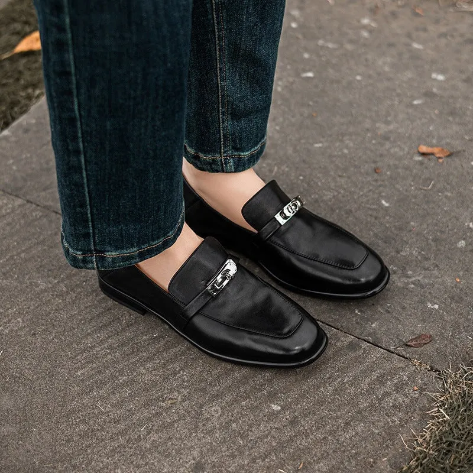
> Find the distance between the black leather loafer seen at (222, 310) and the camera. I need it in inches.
Approximately 36.9 in.
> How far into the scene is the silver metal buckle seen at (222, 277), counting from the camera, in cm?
Estimated at 93.7 cm.
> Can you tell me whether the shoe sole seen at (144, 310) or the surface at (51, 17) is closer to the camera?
Closer: the surface at (51, 17)
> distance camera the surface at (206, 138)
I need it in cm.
That's 95.1 cm.
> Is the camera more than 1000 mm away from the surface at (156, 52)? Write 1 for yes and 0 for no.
0
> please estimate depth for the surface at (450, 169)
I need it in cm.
It's 118.2 cm away.
